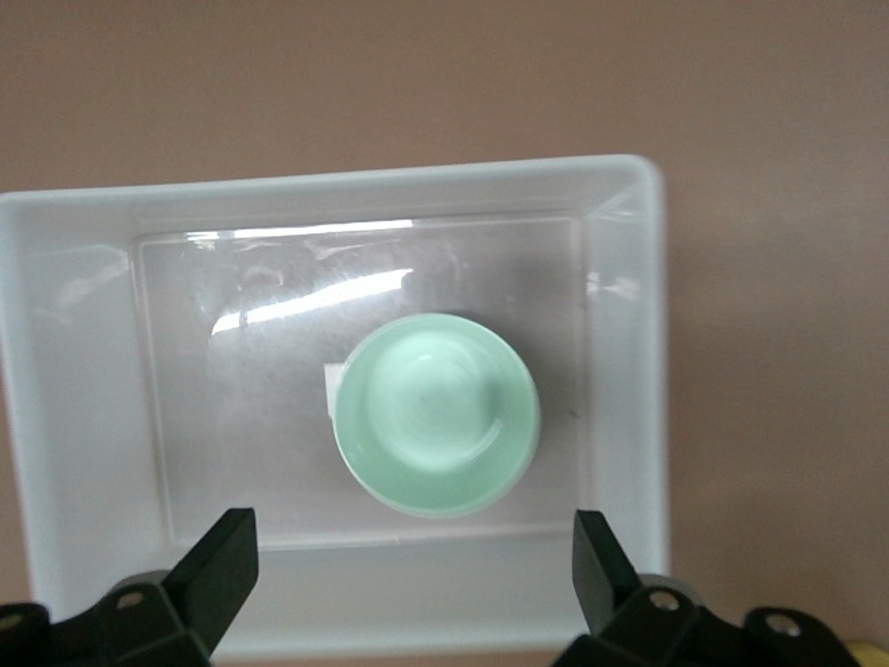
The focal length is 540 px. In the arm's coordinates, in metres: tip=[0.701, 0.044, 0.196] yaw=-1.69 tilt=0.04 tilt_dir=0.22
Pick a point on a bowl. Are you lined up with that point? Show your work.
Bowl: at (436, 410)
Where the gripper would land: (437, 417)
Offset right in the picture ≈ 0.000 m
Offset up in the picture ≈ 0.004 m
Picture right, in the arm's axes = (cos(yaw), sin(yaw)) = (cos(-1.69), sin(-1.69)) = (-0.119, -0.993)
Picture up, in the arm's axes = (-sin(yaw), cos(yaw)) = (0.993, -0.119)
Move = offset right * picture right + offset up * picture up = 0.000 * (-0.119, -0.993) + 0.004 * (0.993, -0.119) = (0.004, 0.000) m
Goal = tip + move = (0.701, 0.044) + (0.004, 0.000) = (0.705, 0.044) m
Distance to move = sqrt(0.004^2 + 0.000^2) = 0.004 m
Lined up (within 0.02 m)? 0.004 < 0.02, so yes
